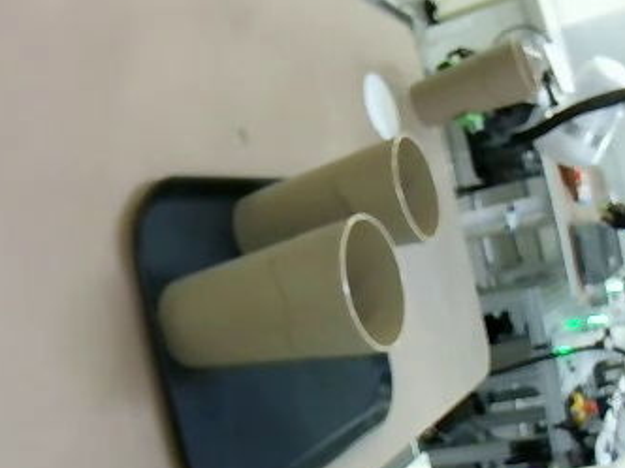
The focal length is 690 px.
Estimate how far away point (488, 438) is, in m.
2.678
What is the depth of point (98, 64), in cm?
46.2
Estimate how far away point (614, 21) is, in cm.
363.2
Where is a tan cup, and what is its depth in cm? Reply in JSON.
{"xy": [319, 294], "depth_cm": 39.1}
